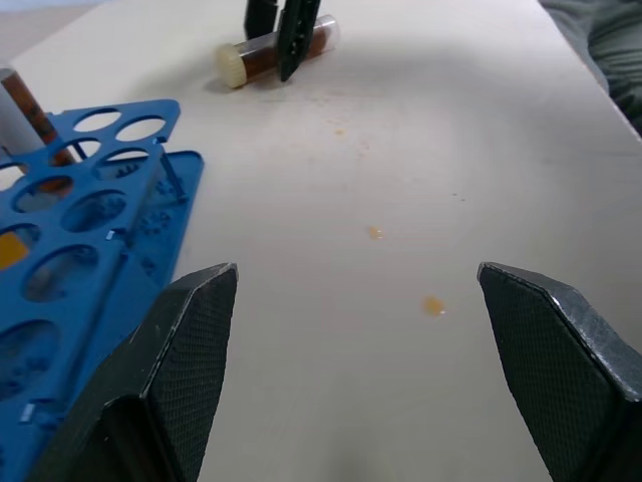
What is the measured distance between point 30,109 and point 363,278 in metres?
0.194

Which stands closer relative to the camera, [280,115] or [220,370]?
[220,370]

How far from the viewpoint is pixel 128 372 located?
5.9 cm

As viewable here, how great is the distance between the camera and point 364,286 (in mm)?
174

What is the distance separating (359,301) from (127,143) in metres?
0.146

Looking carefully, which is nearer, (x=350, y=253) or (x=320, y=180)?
(x=350, y=253)

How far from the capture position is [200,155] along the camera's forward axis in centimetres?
26.3

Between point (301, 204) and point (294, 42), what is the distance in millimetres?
166

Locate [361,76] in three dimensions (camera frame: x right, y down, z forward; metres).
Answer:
(0.034, -0.136, 0.326)

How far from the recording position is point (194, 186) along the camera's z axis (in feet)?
0.789

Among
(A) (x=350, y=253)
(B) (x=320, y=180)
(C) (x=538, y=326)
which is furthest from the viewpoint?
(B) (x=320, y=180)

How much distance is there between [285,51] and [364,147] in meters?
0.123

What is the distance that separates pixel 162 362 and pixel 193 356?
11mm

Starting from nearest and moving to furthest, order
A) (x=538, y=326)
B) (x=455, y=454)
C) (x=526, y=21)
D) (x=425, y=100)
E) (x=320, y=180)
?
(x=538, y=326)
(x=455, y=454)
(x=320, y=180)
(x=425, y=100)
(x=526, y=21)

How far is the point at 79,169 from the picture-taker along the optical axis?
0.196 m

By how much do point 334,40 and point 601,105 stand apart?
0.760ft

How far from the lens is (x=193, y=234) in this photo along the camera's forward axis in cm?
21.3

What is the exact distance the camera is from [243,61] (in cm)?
32.6

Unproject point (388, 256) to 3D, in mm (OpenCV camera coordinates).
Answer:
(32, 7, 185)

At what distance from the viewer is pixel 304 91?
1.046ft

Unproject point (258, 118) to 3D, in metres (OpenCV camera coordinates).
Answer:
(-0.046, -0.092, 0.297)

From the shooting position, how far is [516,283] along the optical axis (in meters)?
0.084
